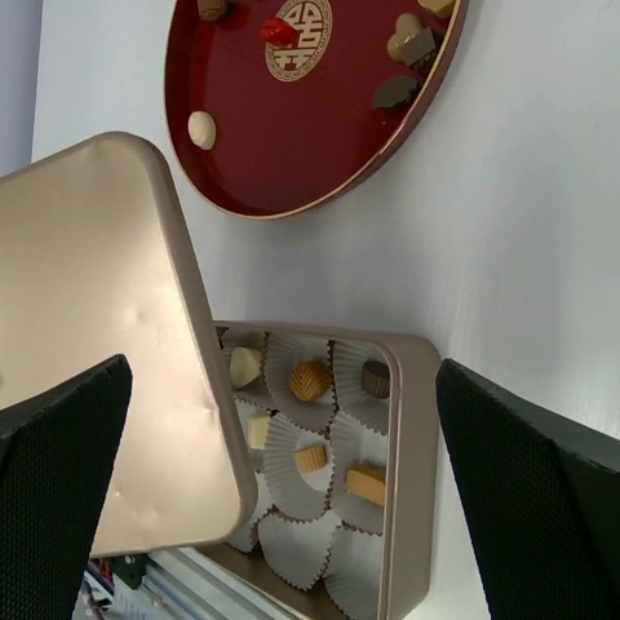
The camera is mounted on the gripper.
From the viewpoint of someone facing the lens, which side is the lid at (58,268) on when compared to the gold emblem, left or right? right
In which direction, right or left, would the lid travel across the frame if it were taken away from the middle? left
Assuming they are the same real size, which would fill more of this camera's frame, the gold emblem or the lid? the lid
